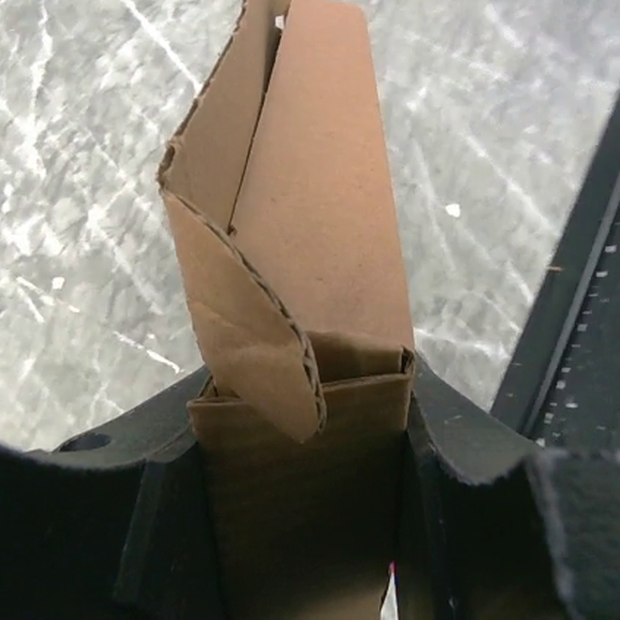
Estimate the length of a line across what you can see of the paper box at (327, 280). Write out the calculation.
True size ~ 3.4 cm
Opposite edges: (186, 299), (403, 271)
Size in the image = sqrt((403 - 186)**2 + (299 - 271)**2) = 219 px
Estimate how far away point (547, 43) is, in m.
0.435
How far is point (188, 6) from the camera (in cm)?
39.3
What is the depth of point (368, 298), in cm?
8.8
